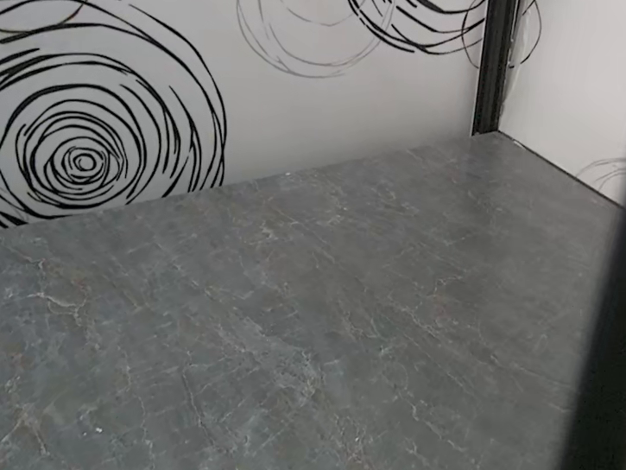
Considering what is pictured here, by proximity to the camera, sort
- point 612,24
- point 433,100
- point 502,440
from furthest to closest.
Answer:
point 433,100, point 612,24, point 502,440

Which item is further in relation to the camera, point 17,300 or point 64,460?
point 17,300

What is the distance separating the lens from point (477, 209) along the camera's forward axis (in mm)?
630

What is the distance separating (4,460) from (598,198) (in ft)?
1.964

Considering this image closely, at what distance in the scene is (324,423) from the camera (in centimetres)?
40.8

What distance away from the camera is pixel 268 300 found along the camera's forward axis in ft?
1.683

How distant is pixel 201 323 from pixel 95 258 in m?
0.134

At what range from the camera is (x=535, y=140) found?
2.625 feet

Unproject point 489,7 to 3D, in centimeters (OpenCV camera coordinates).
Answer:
(25.5, -30.8, 78.0)

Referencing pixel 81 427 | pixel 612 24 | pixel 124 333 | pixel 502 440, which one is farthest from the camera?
pixel 612 24

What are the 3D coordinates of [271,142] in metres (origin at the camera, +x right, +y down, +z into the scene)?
(-0.045, -0.112, 0.749)

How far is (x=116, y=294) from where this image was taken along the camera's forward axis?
0.527m

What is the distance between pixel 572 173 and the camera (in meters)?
0.742

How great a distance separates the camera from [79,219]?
2.034ft

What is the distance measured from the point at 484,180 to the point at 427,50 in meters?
0.207

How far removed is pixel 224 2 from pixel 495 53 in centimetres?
38.2

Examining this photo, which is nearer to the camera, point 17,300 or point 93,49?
point 17,300

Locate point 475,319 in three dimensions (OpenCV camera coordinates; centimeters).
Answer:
(14.1, 6.7, 48.4)

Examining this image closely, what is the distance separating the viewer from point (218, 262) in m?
0.560

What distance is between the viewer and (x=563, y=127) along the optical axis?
0.749 metres

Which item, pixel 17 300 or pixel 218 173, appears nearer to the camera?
pixel 17 300

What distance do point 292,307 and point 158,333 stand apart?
102 millimetres

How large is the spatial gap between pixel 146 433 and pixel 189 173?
0.371 metres
